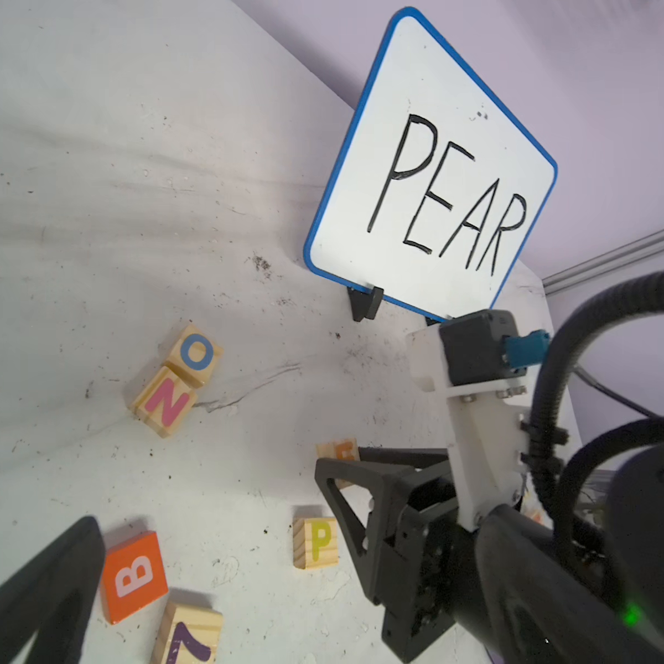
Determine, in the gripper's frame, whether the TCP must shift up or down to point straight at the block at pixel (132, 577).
It's down in the gripper's frame.
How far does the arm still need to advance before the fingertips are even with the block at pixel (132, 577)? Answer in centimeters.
The block at pixel (132, 577) is 5.5 cm ahead.
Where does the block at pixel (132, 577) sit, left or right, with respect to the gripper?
I'd say left.
